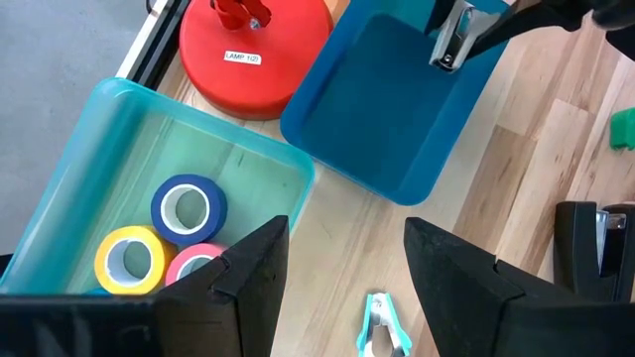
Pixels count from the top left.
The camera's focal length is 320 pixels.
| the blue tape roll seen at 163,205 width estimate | 0.064 m. |
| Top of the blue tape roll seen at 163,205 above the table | 0.028 m. |
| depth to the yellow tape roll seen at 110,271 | 0.274 m. |
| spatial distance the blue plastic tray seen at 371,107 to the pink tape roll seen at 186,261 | 0.221 m. |
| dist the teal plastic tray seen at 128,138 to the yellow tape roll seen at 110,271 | 0.122 m. |
